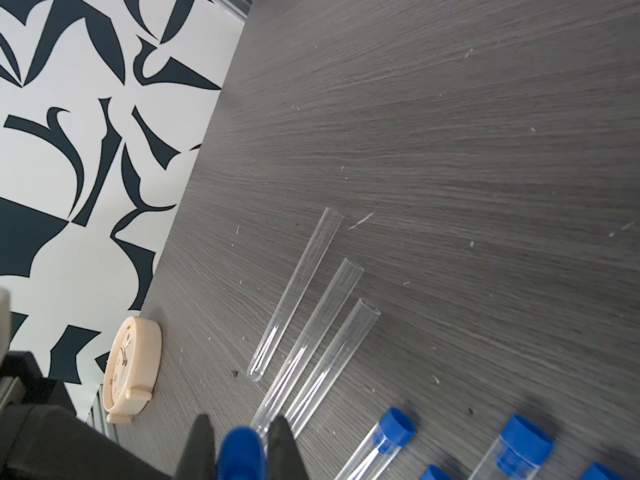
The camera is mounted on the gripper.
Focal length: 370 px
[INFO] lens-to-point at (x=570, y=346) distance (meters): 0.177
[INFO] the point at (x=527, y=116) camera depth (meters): 0.219
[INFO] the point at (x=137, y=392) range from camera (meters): 0.461
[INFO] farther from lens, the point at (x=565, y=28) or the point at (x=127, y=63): point at (x=127, y=63)
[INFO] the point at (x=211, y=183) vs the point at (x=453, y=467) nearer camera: point at (x=453, y=467)
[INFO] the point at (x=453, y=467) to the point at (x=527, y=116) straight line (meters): 0.173
